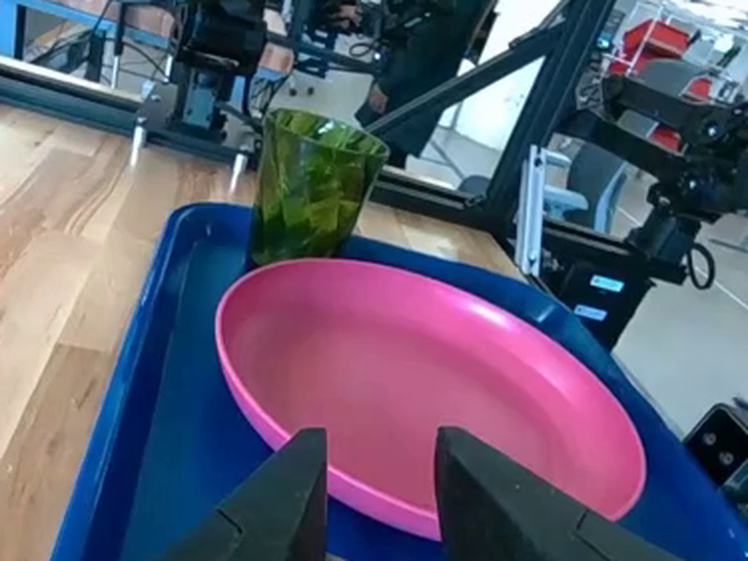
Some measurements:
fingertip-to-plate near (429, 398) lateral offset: 5 cm right.
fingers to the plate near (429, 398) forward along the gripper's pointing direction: 28 cm.
